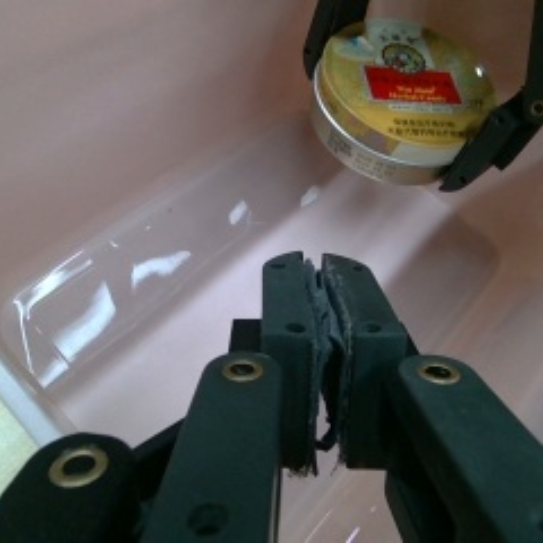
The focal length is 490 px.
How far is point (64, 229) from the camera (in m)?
0.22
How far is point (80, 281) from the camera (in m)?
0.21
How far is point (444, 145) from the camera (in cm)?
17.2
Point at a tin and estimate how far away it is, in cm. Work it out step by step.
Location: (403, 102)
Endpoints: (320, 59), (466, 142)
Span in pixels = √((466 − 320)² + (142 − 59)²) = 168 px
True span ≈ 6.2 cm
Depth = focal length × true span ÷ span in pixels = 490 × 6.2 ÷ 168 = 18.1 cm
